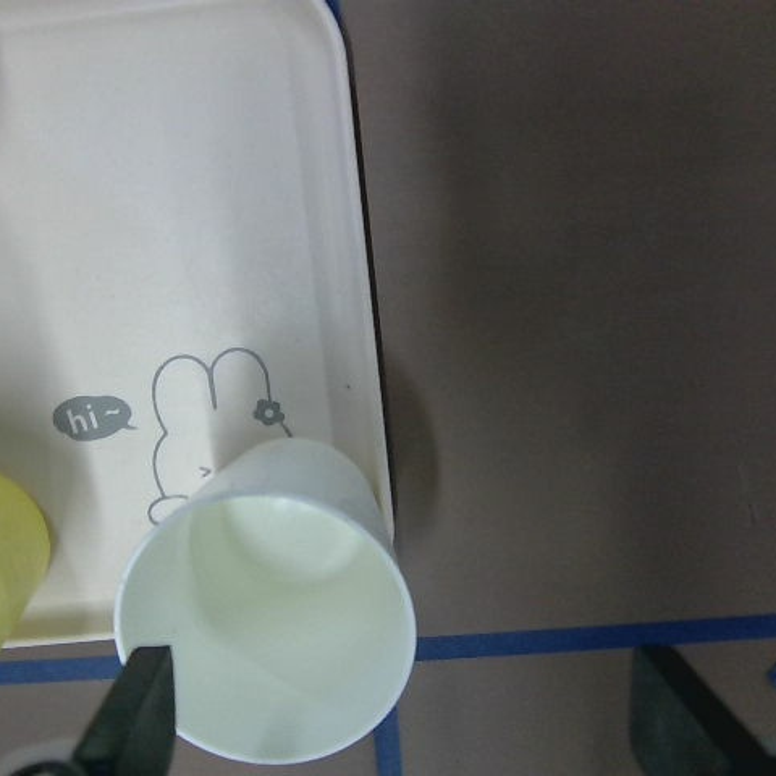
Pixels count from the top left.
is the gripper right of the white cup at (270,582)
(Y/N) Y
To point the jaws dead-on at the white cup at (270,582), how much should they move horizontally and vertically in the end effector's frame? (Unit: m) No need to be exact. left by 0.04 m; down by 0.03 m
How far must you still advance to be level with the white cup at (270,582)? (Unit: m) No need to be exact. approximately 0.11 m
